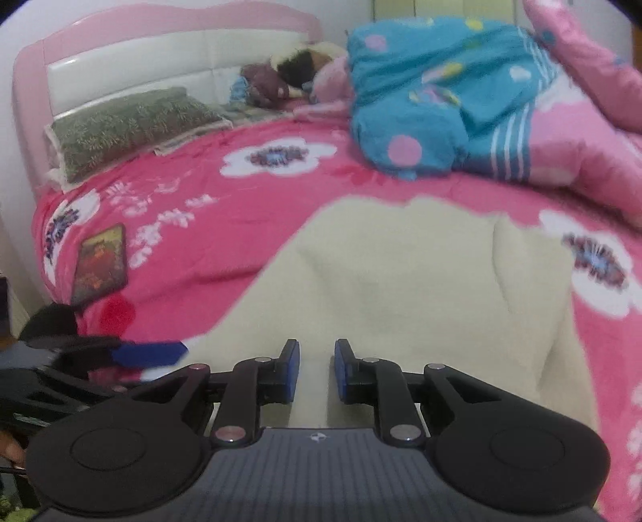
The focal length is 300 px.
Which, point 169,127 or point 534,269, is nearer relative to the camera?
point 534,269

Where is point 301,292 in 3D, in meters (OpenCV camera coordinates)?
(-0.010, 0.009, 0.172)

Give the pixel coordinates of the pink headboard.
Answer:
(160, 36)

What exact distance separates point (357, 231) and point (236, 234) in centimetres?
18.2

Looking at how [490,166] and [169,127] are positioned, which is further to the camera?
[169,127]

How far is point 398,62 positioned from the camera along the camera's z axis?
617 mm

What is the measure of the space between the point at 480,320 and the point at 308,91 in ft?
3.724

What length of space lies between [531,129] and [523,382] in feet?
1.782

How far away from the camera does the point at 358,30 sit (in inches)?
25.54

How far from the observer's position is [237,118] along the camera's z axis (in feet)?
2.951

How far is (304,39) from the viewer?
3.994 feet

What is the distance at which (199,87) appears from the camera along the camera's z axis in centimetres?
94.8

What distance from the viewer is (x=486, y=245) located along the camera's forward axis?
0.672 feet

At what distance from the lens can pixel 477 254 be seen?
19.7 cm

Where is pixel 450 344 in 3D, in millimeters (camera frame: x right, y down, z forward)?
(66, 34, 137)

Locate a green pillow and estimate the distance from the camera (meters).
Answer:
[128,124], 0.610 meters

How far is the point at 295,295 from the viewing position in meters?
0.171

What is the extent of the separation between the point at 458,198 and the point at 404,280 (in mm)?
341

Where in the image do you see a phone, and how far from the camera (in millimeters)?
(100,266), 288 millimeters
